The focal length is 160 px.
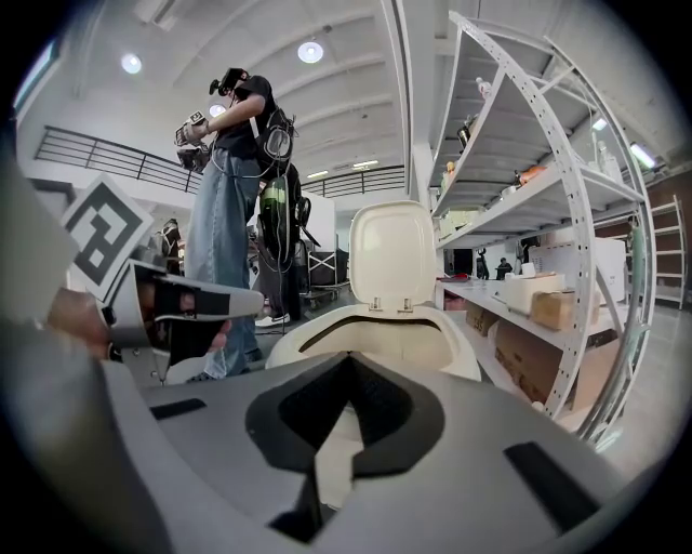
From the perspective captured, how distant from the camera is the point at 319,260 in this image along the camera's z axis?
8.584ft

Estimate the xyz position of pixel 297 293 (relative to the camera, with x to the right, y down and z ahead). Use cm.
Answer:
(-46.9, 19.0, 150.8)

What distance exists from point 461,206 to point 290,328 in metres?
2.04

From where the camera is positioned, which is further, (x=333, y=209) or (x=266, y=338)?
(x=333, y=209)

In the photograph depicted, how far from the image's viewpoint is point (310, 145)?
5.29 meters

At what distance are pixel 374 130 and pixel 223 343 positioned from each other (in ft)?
22.22

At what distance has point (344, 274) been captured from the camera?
2.97 m

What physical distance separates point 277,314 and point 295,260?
512 mm

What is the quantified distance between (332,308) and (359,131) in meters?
6.05

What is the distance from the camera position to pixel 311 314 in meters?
1.65

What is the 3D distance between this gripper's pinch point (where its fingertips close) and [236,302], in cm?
10.1

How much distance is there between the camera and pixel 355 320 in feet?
1.09

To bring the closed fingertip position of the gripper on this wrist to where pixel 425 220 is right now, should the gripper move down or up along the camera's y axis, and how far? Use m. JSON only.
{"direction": "up", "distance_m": 0.169}

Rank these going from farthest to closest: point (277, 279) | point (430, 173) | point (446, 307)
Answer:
point (446, 307) → point (430, 173) → point (277, 279)

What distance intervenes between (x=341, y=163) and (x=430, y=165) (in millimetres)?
5498

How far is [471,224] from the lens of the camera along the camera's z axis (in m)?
0.78

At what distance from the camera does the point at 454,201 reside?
4.418 ft

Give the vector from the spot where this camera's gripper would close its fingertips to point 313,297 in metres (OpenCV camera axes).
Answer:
(-0.362, 0.198, 1.624)

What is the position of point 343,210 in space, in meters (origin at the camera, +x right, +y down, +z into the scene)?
(-0.116, -1.912, 4.735)

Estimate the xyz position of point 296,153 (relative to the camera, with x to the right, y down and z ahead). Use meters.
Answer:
(-2.060, -4.942, 5.640)

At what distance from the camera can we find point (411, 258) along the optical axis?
0.33 metres

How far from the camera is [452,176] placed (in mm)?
956

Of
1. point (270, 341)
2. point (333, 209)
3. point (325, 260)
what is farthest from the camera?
point (333, 209)

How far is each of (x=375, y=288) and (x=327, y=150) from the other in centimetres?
729.1

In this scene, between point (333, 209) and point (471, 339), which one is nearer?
point (471, 339)

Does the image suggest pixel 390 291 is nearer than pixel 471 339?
Yes

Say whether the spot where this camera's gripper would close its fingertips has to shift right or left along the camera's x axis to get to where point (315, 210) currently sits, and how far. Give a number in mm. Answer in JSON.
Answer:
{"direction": "left", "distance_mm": 639}
